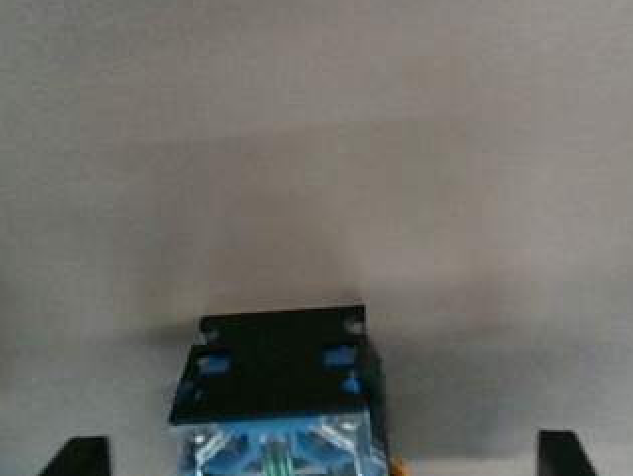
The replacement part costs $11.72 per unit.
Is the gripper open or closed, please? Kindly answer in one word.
Open
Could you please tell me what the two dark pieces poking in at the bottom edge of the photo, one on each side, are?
The gripper's fingertips
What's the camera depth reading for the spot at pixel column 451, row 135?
The camera is 13.1 cm from the spot at pixel column 451, row 135.
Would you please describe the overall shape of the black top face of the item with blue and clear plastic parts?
It is roughly rectangular, with small notches and holes.
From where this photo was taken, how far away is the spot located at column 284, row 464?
13.6 cm from the camera.
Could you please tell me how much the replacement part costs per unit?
$11.72
